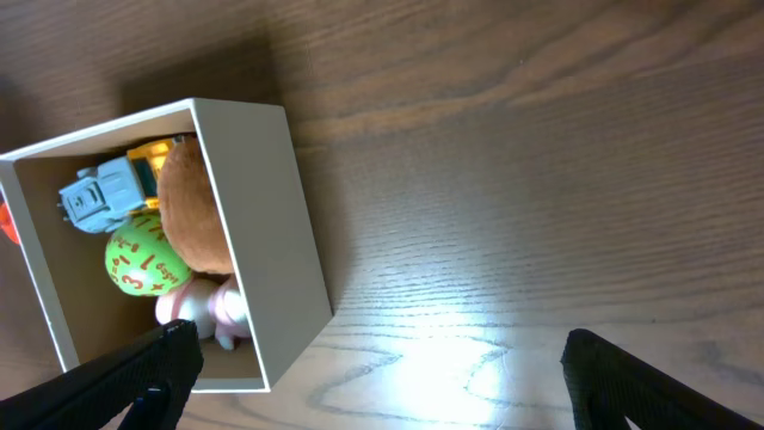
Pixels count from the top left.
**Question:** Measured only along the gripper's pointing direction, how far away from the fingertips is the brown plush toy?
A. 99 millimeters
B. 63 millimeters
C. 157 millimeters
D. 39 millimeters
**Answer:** C

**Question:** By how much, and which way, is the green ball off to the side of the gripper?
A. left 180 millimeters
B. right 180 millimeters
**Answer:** A

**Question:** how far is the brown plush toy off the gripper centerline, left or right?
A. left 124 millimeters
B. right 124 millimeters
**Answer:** A

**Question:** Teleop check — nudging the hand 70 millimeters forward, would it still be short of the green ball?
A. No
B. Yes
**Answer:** B

